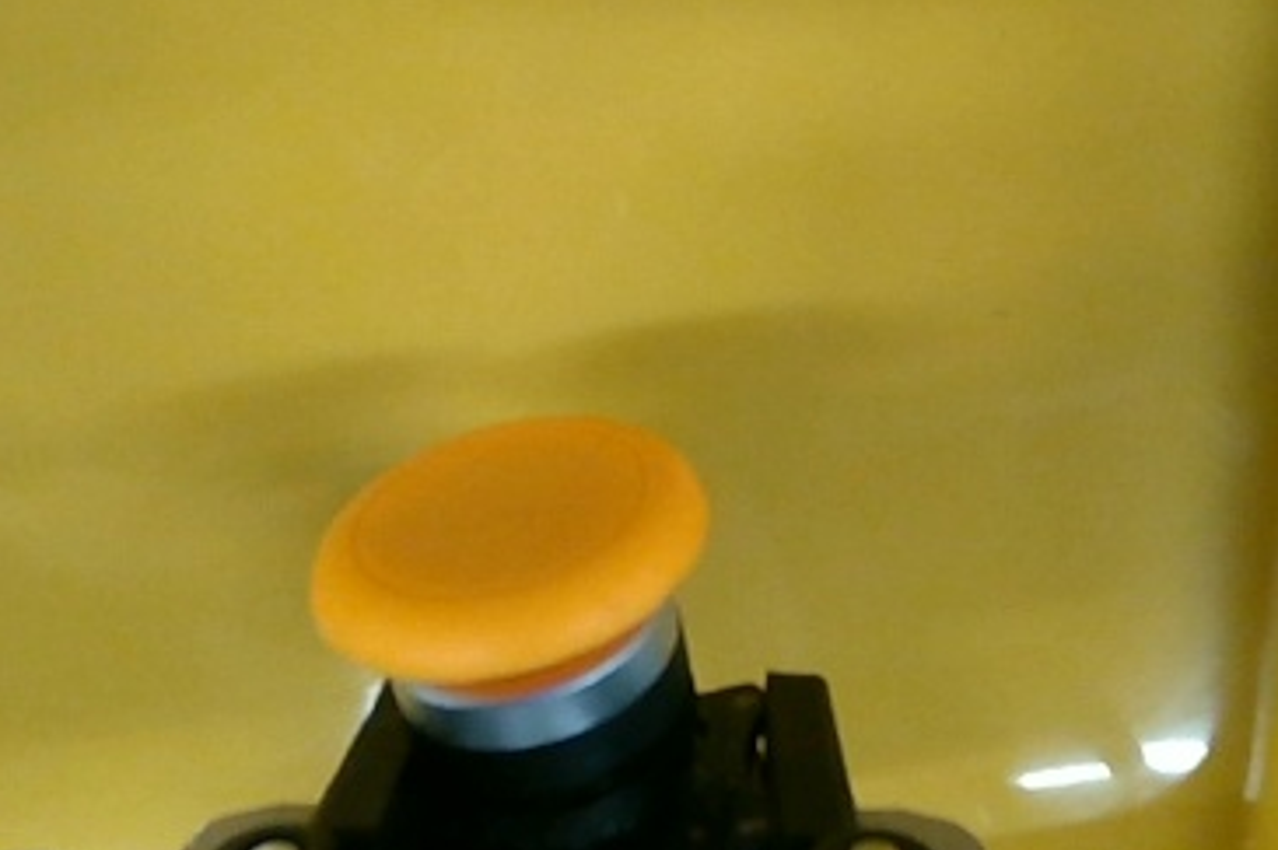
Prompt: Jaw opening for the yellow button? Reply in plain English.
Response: In reality, the yellow button is 1.6 inches wide.

